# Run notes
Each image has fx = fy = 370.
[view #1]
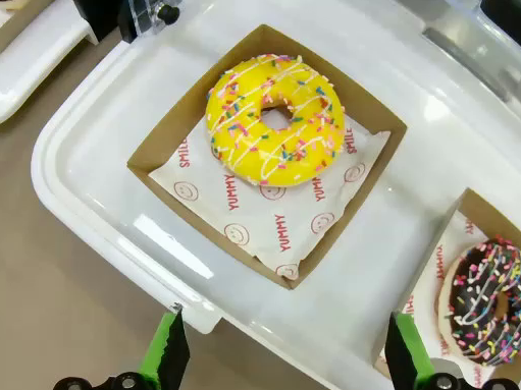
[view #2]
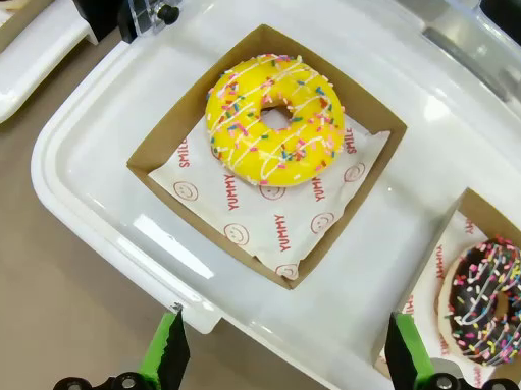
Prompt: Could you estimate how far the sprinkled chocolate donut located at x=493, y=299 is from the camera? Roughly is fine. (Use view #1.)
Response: 21 centimeters

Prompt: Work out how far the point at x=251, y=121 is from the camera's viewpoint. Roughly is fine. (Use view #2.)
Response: 23 centimeters

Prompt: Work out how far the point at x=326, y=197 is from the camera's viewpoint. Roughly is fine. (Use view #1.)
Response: 26 centimeters

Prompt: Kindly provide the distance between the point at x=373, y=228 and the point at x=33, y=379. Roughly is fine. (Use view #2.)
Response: 28 centimeters

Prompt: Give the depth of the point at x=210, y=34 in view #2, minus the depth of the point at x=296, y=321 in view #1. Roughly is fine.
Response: 4 centimeters

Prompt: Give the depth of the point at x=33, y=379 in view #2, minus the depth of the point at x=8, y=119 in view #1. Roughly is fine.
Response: -4 centimeters

